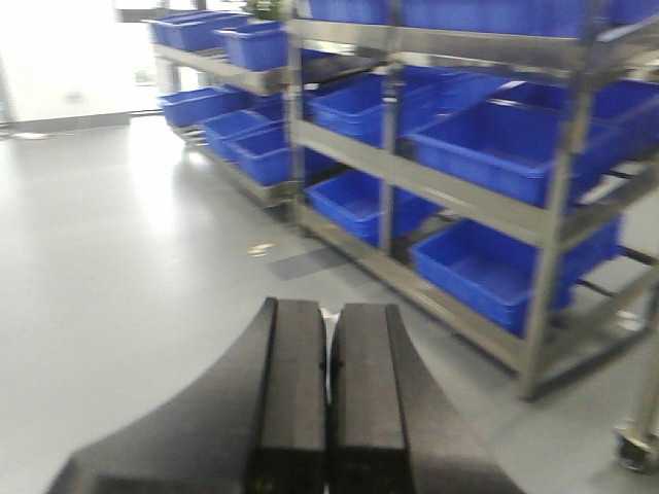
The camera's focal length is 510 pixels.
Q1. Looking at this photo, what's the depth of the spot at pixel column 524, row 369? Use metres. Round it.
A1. 1.55 metres

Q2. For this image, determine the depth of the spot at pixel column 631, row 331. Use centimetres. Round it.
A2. 175 centimetres

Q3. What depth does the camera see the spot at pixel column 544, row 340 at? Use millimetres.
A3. 1534 millimetres

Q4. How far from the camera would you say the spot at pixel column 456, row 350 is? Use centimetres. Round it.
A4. 166 centimetres

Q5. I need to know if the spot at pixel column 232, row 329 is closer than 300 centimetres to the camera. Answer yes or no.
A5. Yes

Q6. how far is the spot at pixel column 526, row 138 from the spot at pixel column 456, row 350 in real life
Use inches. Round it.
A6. 29 inches

